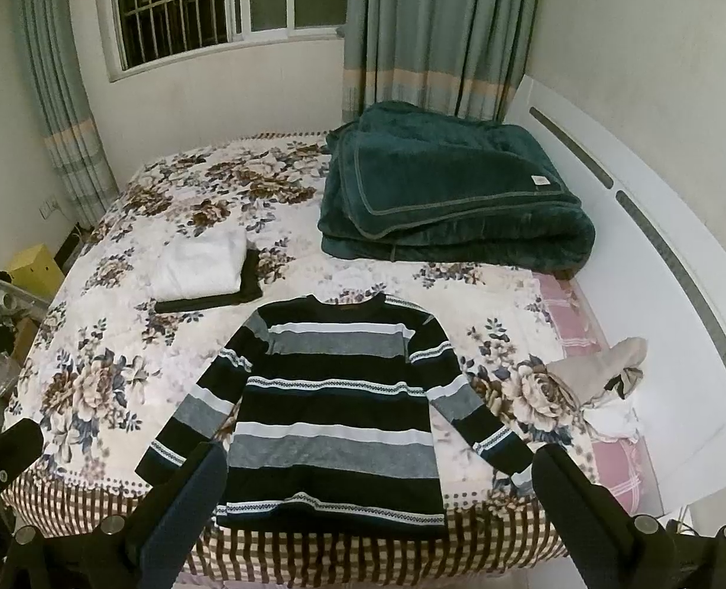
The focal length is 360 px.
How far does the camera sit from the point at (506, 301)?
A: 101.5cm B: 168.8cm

A: 101.5cm

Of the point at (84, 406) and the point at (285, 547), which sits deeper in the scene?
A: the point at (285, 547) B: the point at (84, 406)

B: the point at (84, 406)

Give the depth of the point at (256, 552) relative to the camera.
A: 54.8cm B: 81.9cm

A: 54.8cm

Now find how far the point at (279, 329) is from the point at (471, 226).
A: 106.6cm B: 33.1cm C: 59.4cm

C: 59.4cm

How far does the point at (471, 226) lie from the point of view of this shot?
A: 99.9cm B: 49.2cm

A: 99.9cm

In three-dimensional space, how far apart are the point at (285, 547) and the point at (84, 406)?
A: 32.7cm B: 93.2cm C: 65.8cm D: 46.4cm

C: 65.8cm

